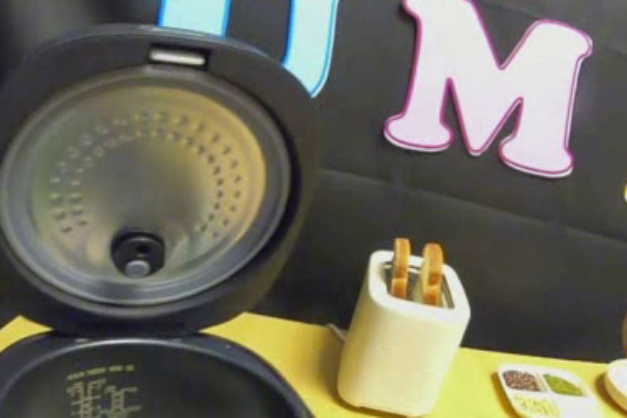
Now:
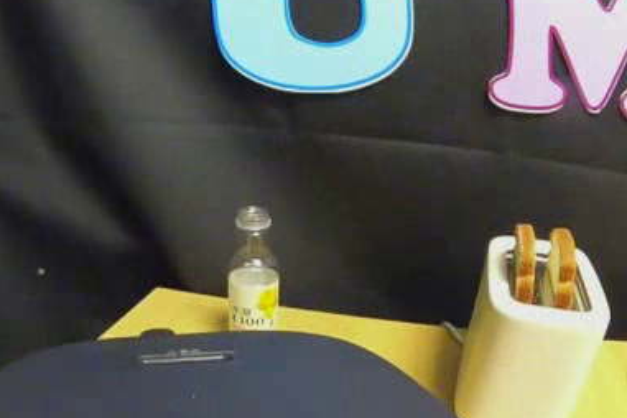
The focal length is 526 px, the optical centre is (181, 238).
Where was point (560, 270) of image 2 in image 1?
[429, 276]
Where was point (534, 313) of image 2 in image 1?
[406, 306]
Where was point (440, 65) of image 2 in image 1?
[345, 102]
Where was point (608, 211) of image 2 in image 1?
[474, 240]
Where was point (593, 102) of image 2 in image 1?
[475, 146]
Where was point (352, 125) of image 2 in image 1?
hidden
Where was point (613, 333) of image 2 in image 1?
[472, 339]
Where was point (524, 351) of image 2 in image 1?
[396, 340]
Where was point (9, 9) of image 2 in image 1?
out of view
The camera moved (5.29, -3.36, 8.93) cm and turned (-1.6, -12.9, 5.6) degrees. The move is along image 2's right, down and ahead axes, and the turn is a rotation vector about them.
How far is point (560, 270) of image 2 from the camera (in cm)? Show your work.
Same point in image 1: (429, 276)
Lens distortion: too large to triangulate
Estimated depth ≈ 39.4 cm
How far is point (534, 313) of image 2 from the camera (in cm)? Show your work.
Same point in image 1: (406, 306)
Lens distortion: too large to triangulate
Estimated depth ≈ 38.2 cm
